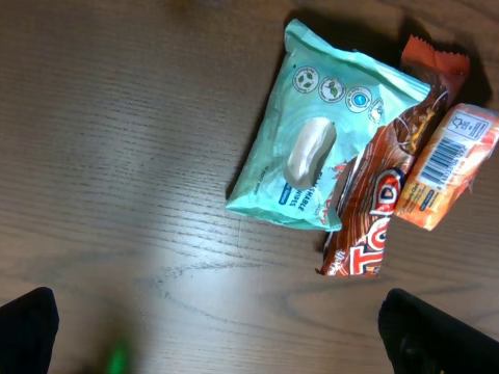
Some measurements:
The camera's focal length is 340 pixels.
In a horizontally flipped copy of this photo, is the orange packet at (461, 144) to the right or left of the teal packet at (341, 94)? Left.
Turn this picture through a full turn: is the orange packet at (461, 144) then on the right or left of it? Right.
Which direction, right or left, do you sweep the teal packet at (341, 94) to get it closer to the gripper, as the camera sees it? Left.
